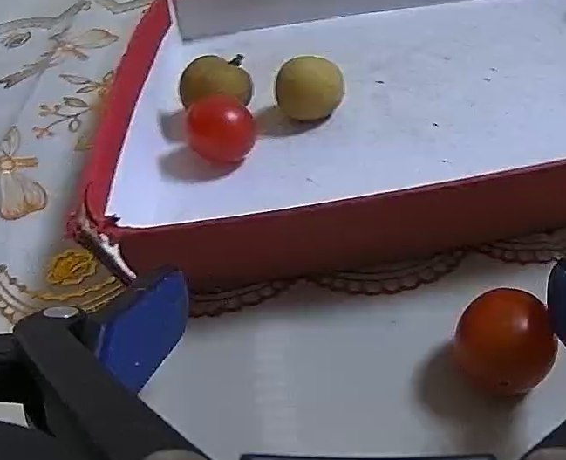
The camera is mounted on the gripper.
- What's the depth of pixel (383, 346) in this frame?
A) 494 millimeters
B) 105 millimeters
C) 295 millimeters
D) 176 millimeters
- D)
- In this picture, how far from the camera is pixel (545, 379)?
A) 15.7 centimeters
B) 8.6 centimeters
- A)
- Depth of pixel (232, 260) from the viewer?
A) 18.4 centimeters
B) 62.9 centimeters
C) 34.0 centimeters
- A)
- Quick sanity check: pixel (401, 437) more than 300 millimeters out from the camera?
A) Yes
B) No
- B)
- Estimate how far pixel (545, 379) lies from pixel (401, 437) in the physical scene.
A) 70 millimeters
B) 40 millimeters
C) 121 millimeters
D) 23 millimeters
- B)
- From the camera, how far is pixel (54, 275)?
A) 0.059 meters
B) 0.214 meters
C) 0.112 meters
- B)
